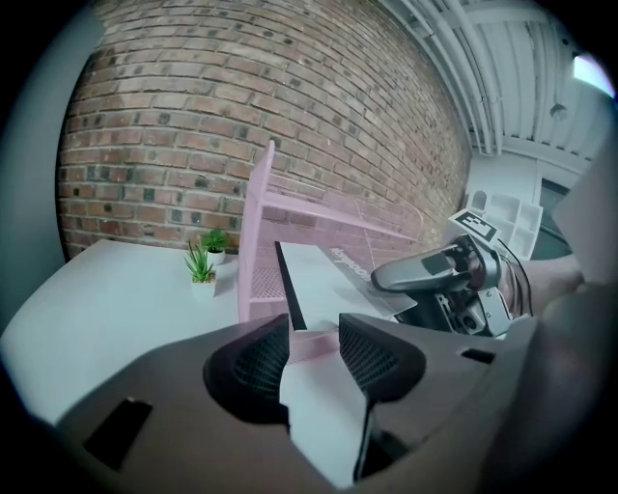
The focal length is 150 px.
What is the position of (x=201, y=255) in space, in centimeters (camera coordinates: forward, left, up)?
(24.8, 21.5, -2.0)

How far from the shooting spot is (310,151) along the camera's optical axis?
0.465 m

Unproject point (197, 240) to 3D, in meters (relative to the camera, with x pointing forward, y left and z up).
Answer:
(0.413, 0.375, 0.014)

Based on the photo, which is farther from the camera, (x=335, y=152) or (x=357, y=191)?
(x=357, y=191)

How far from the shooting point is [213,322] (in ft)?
0.736

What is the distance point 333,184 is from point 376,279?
514 millimetres

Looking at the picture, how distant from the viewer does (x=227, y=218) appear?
43.5 cm

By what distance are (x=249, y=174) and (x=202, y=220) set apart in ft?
0.694

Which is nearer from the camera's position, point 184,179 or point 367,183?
point 184,179

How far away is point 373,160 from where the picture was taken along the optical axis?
59.2 cm

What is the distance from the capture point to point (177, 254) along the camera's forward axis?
1.179 feet

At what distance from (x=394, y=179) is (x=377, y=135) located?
264 millimetres

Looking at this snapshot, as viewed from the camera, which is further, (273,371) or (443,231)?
(443,231)

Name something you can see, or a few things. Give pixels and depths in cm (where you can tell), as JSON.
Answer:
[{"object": "organizer", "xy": [256, 223], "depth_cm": 10.0}, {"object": "white cover", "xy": [328, 281]}]

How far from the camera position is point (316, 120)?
0.422m

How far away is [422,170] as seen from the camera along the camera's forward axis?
0.790 metres

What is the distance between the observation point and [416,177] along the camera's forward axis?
783 millimetres

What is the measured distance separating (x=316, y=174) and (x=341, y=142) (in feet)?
0.562
